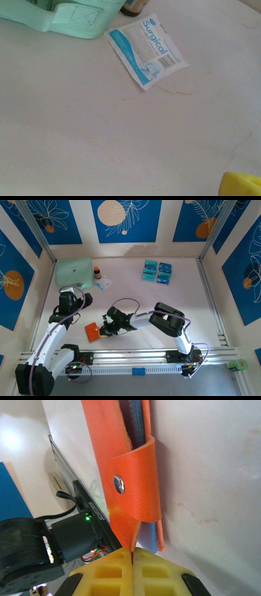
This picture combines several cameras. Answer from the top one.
Input: What lateral correction lines the TCP up with the white-and-blue surgical packet seen at <147, 50>?
1) 6 centimetres right 2) 6 centimetres left
Output: 1
Input: how far do I still have to push forward to be even with the white-and-blue surgical packet seen at <147, 50>
1) 4 centimetres 2) 7 centimetres 3) 25 centimetres 4) 14 centimetres
Output: 3
